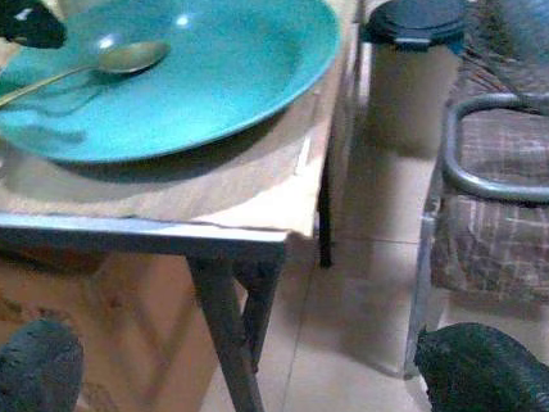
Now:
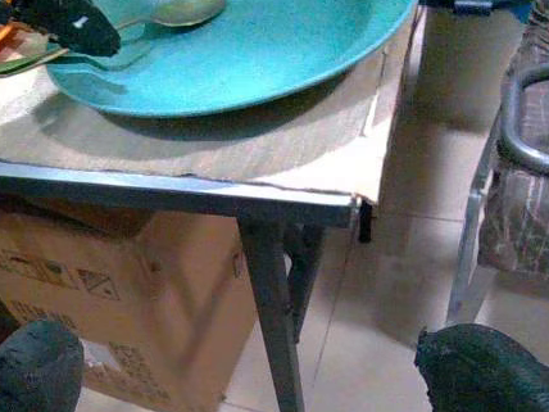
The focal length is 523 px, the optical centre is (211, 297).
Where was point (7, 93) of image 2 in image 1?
out of view
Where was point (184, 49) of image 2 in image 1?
[126, 95]
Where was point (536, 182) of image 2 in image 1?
[477, 206]
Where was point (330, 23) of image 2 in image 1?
[265, 68]
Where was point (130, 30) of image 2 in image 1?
[76, 77]
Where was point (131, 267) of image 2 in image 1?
[91, 304]
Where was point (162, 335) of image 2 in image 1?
[126, 370]
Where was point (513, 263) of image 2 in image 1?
[463, 283]
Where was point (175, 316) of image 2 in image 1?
[138, 350]
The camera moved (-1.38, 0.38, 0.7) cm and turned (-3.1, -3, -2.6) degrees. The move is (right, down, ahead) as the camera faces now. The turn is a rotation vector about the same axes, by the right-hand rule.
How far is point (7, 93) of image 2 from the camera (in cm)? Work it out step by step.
Match in image 1: out of view, so can't triangulate
Depth ~ 36.5 cm
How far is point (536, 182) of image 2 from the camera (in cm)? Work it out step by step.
Match in image 1: (477, 206)
Lens distortion: small
Without the rotation = (477, 206) rotated by (3.1, 3, 2.6) degrees = (520, 187)
Disparity in x = 520 - 536 = -16 px
Pixels from centre = 520 - 211 = 309 px
Depth = (focal length * move right - pixels from centre * move ahead) / disparity = (523 * (-1.38) - 309 * 0.7) / (-16) = (-721.74 - 216.3) / (-16) = -938.04 / (-16) = 58.6 cm
